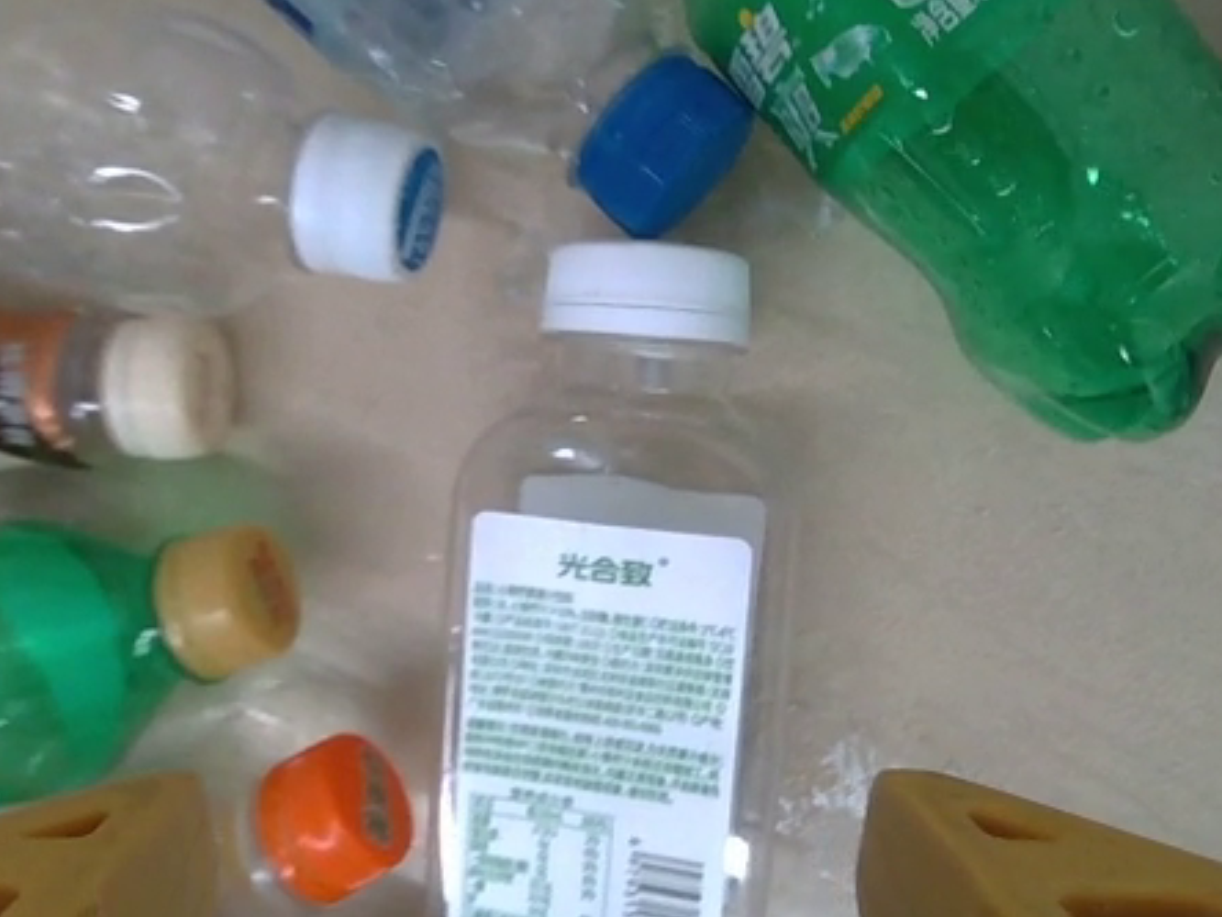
How wide does the orange cap located at [337, 816] measure, in centimeters? Return JSON.
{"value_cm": 3.1}
Of the two, the white label located at [606, 797] and the big green bottle located at [1033, 108], which is closest to the camera? Return JSON.
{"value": "big green bottle"}
If I'm looking through this camera, how far away is the orange cap located at [337, 816], in centimeters? Return JSON.
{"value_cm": 21.2}
